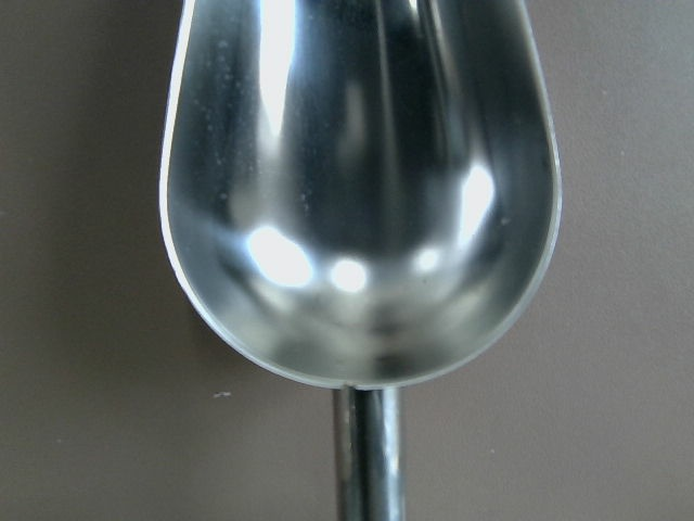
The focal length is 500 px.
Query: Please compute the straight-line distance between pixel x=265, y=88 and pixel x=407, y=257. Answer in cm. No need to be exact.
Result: 6
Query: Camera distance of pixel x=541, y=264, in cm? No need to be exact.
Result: 15
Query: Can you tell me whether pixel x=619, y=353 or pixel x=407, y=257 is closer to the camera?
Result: pixel x=407, y=257
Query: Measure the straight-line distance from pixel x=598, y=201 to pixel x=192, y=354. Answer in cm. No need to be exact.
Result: 14
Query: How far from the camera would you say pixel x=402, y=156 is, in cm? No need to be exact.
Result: 15
